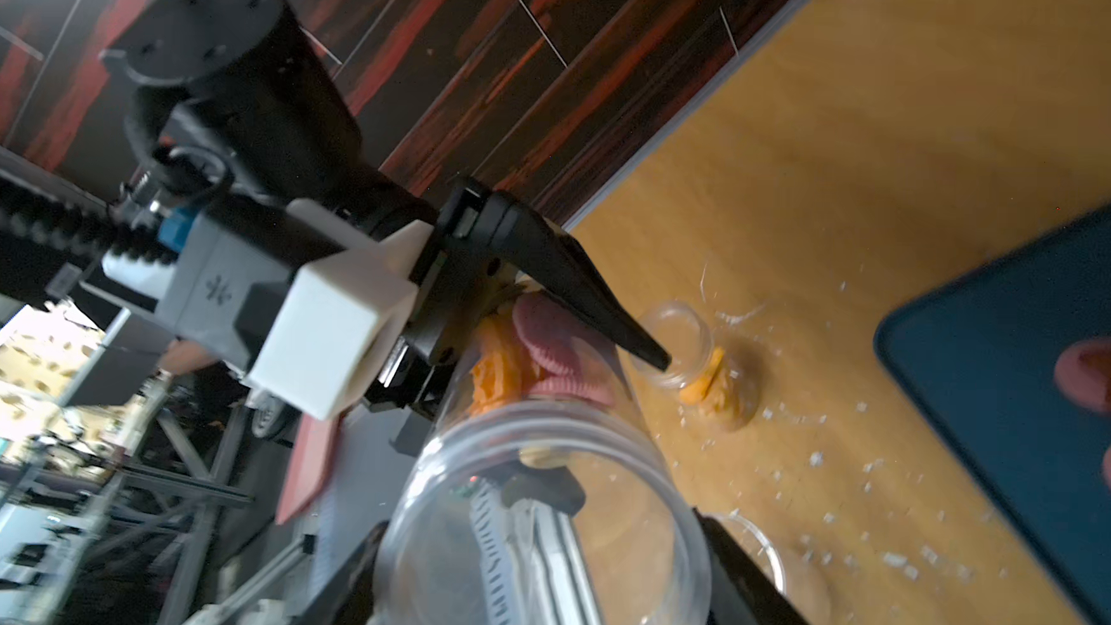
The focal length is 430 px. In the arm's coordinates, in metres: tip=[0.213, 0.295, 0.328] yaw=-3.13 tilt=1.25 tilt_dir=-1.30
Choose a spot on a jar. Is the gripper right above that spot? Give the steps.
Jar: at (545, 555)
Spot straight below the gripper: (540, 543)
Gap right in the image ≈ 0.007 m
Gap up in the image ≈ -0.004 m
Image right, in the arm's axes = (cos(yaw), sin(yaw)) = (cos(-3.13), sin(-3.13)) = (-1.000, -0.012)
Image up, in the arm's axes = (-sin(yaw), cos(yaw)) = (0.012, -1.000)
Move = gap right × image right + gap up × image up = 0.007 × (-1.000, -0.012) + (-0.004) × (0.012, -1.000) = (-0.007, 0.004) m
Target = tip + move = (0.213, 0.295) + (-0.007, 0.004) = (0.206, 0.299) m
Distance to move = √((-0.007)² + 0.004²) = 0.008 m
Lined up (within 0.02 m)? 0.008 < 0.02, so yes
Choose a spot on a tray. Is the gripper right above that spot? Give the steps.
Tray: at (989, 372)
Spot straight below the gripper: (540, 543)
Gap right in the image ≈ 0.154 m
Gap up in the image ≈ 0.135 m
Image right, in the arm's axes = (cos(yaw), sin(yaw)) = (cos(-3.13), sin(-3.13)) = (-1.000, -0.012)
Image up, in the arm's axes = (-sin(yaw), cos(yaw)) = (0.012, -1.000)
Move = gap right × image right + gap up × image up = 0.154 × (-1.000, -0.012) + 0.135 × (0.012, -1.000) = (-0.152, -0.137) m
Target = tip + move = (0.213, 0.295) + (-0.152, -0.137) = (0.061, 0.158) m
Distance to move = √((-0.152)² + (-0.137)²) = 0.205 m
Lined up (within 0.02 m)? 0.205 ≥ 0.02, so no
